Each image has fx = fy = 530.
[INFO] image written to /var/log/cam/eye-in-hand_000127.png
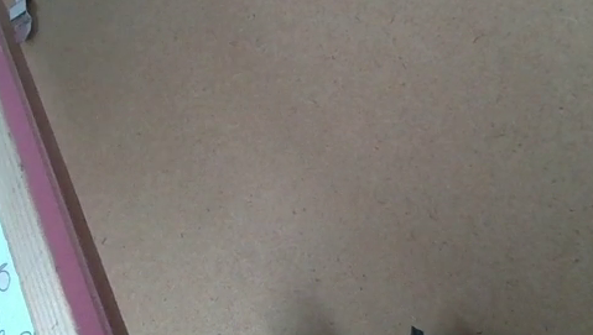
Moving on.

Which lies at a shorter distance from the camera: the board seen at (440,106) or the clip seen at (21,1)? the board
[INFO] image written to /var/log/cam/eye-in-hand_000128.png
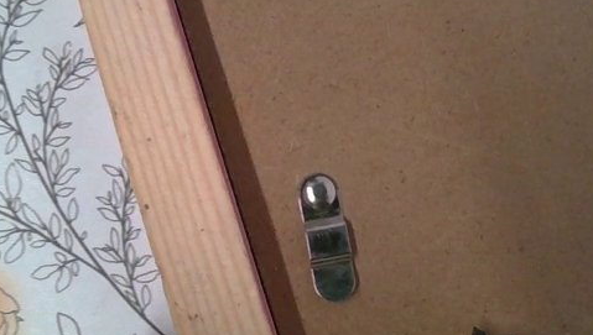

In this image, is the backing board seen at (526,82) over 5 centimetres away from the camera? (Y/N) Y
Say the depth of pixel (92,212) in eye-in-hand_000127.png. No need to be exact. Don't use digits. fourteen centimetres
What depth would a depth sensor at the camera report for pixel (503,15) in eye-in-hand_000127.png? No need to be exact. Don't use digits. ten centimetres
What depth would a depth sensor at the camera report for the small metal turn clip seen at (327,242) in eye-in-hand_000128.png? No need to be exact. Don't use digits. eleven centimetres
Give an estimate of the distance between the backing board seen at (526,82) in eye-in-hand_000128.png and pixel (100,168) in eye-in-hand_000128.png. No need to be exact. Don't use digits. nine centimetres
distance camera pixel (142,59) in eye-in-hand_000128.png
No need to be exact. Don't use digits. ten centimetres
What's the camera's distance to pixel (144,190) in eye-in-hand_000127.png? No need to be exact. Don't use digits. fourteen centimetres
